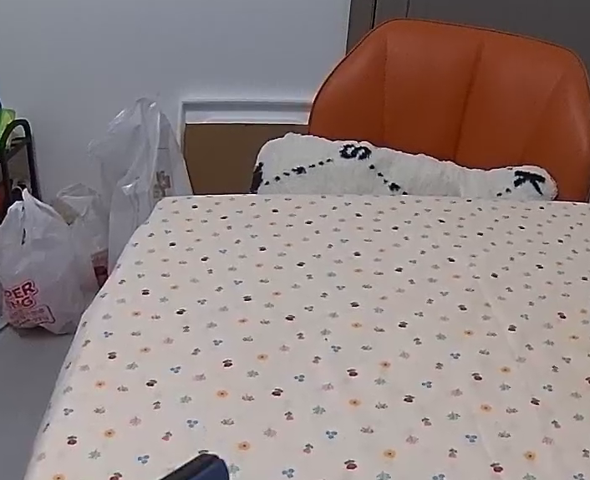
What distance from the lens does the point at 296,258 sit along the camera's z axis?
57.5 centimetres

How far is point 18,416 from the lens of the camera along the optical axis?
4.685 ft

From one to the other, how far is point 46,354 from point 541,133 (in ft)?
4.56

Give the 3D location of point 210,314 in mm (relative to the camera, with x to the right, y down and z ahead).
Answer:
(-69, 57, 495)

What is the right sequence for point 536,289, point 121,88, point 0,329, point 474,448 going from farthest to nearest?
point 121,88 → point 0,329 → point 536,289 → point 474,448

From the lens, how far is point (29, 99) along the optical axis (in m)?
1.87

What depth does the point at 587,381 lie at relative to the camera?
0.41m

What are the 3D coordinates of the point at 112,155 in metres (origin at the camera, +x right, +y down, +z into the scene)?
(-0.517, -0.239, 1.686)

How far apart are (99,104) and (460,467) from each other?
5.903 ft

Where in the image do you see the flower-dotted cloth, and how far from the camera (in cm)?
(376, 339), 46.3 cm

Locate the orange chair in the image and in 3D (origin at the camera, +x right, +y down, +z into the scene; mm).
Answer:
(466, 114), at (283, -217, 1014)

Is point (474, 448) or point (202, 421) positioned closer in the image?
point (474, 448)

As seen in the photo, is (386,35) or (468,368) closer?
(468,368)

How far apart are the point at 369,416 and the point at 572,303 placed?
0.780ft

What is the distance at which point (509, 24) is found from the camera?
176.8 cm

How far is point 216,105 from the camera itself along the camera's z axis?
1.90 m

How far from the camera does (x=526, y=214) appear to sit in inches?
26.74

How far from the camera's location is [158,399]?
0.40 meters

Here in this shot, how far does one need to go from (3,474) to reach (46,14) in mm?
1305
